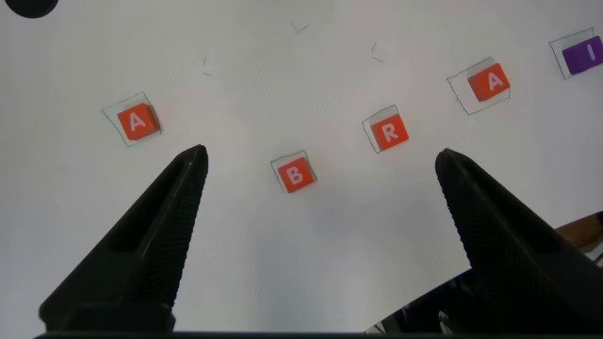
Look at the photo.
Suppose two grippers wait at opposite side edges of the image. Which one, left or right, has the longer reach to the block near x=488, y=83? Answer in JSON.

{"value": "left"}

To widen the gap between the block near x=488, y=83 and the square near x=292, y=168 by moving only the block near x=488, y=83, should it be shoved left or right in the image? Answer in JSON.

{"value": "right"}

